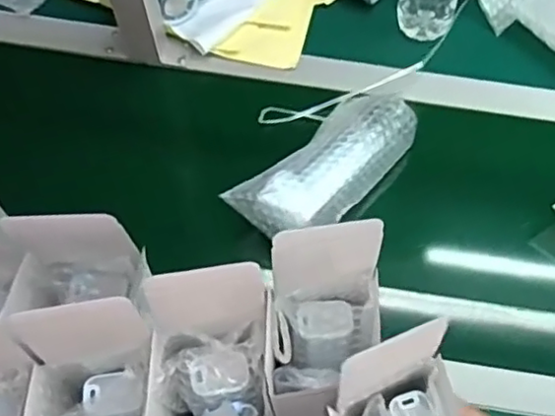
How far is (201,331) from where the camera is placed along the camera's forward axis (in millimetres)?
410

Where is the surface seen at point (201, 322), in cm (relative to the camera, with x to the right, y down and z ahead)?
(-4.9, 7.7, 41.0)

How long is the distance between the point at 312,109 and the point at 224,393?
0.40 metres

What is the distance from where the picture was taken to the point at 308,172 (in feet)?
2.06

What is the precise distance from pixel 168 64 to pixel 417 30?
29.4 centimetres

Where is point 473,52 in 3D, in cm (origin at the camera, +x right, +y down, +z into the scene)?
(24.2, -18.4, 79.4)

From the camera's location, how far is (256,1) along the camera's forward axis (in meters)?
0.81

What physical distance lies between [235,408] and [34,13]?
23.35 inches

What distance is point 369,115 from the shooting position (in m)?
0.66

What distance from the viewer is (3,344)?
0.38 m

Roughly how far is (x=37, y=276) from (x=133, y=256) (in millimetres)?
65

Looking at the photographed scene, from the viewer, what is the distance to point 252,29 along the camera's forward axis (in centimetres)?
79.2

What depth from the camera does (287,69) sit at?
767 mm

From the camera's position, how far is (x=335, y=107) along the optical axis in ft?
2.33

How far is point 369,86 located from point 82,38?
0.34 m

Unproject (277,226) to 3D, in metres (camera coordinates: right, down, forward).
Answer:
(0.002, 0.020, 0.612)

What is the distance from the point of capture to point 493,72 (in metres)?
0.79
